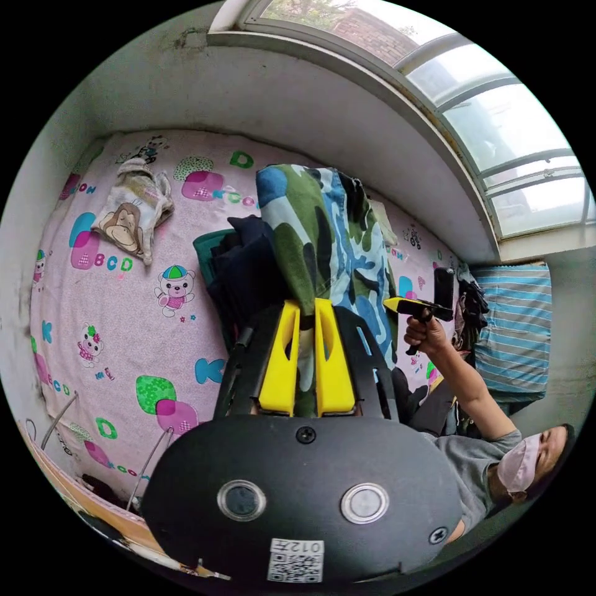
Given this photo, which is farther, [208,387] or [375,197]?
[375,197]

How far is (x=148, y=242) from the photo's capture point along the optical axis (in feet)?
1.155

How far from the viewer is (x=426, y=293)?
0.946 meters

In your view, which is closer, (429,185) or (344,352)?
(344,352)

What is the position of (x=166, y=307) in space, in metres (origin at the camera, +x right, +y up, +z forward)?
(-0.387, -0.011, 0.420)

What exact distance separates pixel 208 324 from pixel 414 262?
3.605 ft

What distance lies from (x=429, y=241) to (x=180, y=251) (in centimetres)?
147.5

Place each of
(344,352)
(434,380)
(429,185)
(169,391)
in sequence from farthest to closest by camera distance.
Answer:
(434,380)
(429,185)
(169,391)
(344,352)

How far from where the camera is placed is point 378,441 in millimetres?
43

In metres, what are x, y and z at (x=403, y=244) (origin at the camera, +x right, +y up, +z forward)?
(0.594, 0.334, 0.871)

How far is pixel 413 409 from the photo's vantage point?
28.89 inches

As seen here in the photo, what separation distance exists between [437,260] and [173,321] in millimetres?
1610

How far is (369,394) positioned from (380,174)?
99.0 centimetres

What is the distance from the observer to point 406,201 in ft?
2.714

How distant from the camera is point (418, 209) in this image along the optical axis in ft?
2.834

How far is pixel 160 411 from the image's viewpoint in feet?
1.210

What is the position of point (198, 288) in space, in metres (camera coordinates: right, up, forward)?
(-0.297, 0.042, 0.463)

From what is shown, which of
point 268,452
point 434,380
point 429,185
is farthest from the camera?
point 434,380

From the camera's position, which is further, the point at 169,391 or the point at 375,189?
the point at 375,189

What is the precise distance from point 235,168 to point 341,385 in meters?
0.750

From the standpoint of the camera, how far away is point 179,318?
1.425 ft

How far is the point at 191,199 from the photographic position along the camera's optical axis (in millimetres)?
457

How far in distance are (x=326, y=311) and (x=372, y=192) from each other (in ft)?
3.285
